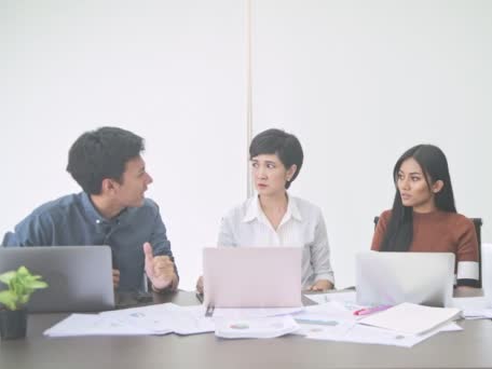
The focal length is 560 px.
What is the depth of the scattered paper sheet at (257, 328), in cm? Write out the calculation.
Endpoints: (214, 331), (298, 326)
True size ~ 21.5 cm
Apparent size = sqrt((298 - 214)**2 + (331 - 326)**2) = 84 px
Distance from the camera = focal length * true size / apparent size = 560 * 21.5 / 84 = 143.3 cm
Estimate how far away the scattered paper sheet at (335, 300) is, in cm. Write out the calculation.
Endpoints: (304, 298), (356, 295)
True size ~ 17.3 cm
Apparent size = sqrt((356 - 304)**2 + (298 - 295)**2) = 52 px
Distance from the camera = focal length * true size / apparent size = 560 * 17.3 / 52 = 186.3 cm
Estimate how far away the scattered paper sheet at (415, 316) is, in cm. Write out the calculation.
Endpoints: (359, 321), (460, 311)
True size ~ 27.1 cm
Apparent size = sqrt((460 - 359)**2 + (321 - 311)**2) = 101 px
Distance from the camera = focal length * true size / apparent size = 560 * 27.1 / 101 = 150.3 cm
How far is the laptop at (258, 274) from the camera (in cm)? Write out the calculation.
Endpoints: (202, 277), (301, 277)
True size ~ 29.4 cm
Apparent size = 301 - 202 = 99 px
Distance from the camera = focal length * true size / apparent size = 560 * 29.4 / 99 = 166.3 cm
